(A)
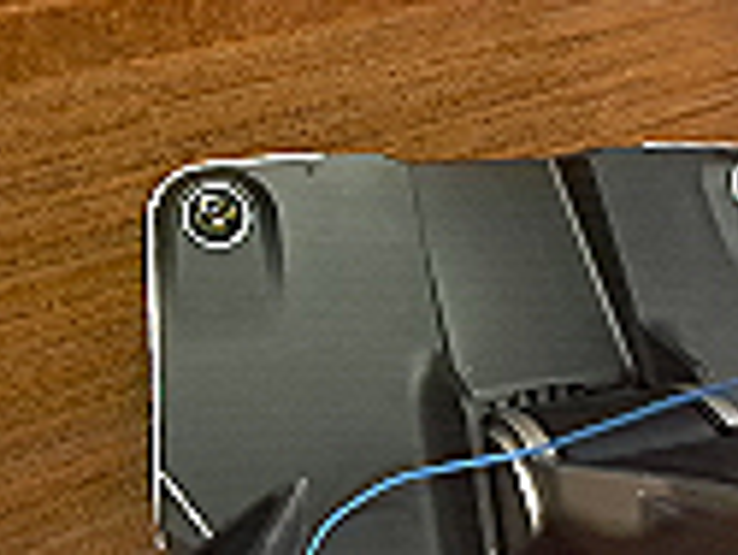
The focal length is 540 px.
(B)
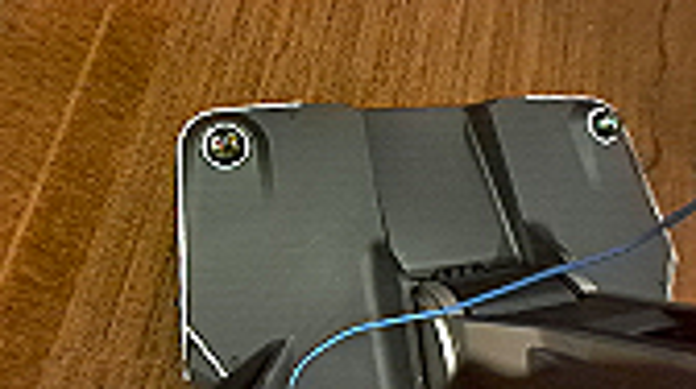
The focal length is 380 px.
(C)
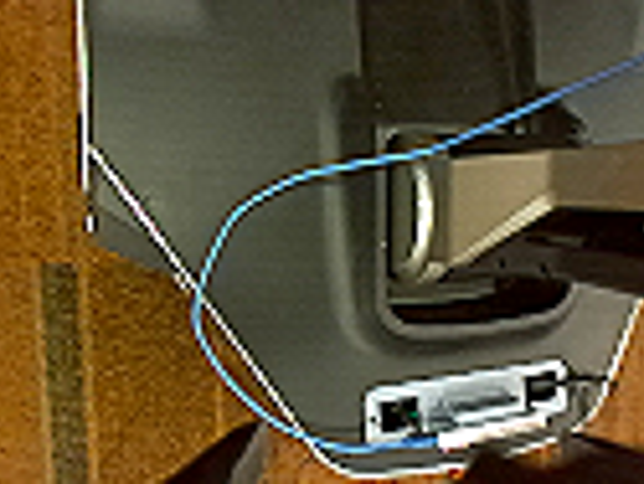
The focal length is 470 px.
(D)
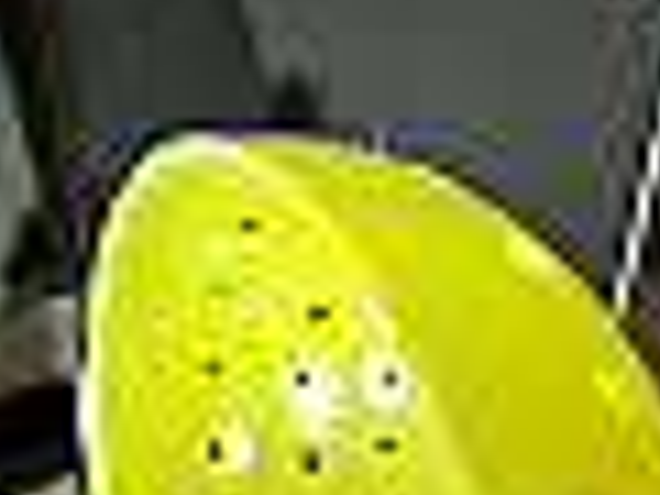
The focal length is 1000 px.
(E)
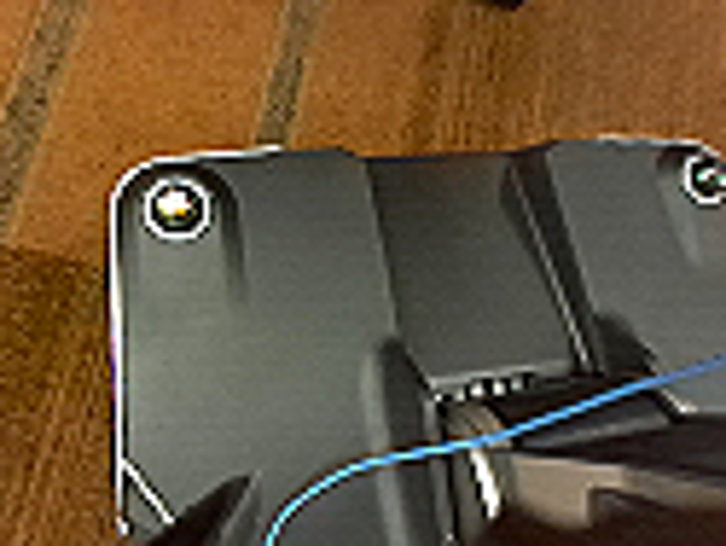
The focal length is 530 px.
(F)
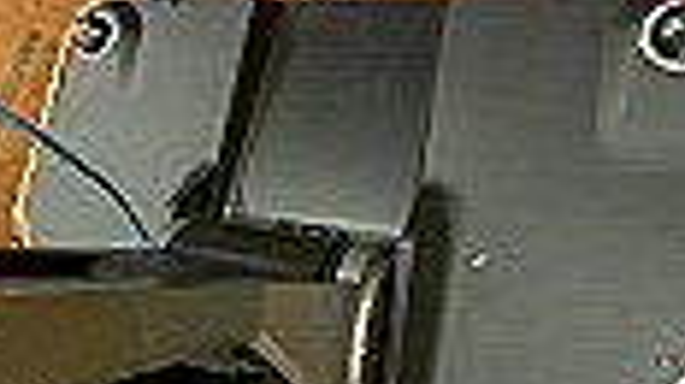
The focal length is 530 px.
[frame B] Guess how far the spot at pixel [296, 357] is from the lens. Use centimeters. 38.4
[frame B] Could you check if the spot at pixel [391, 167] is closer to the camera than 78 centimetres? Yes.
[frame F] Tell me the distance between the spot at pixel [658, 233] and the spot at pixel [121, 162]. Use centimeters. 46.8
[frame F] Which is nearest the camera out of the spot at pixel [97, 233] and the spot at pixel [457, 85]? spot at pixel [457, 85]
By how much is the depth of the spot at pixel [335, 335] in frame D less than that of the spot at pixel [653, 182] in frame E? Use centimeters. 35.9
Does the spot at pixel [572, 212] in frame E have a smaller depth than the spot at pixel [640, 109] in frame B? Yes.
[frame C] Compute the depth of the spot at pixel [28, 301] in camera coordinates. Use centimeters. 63.5
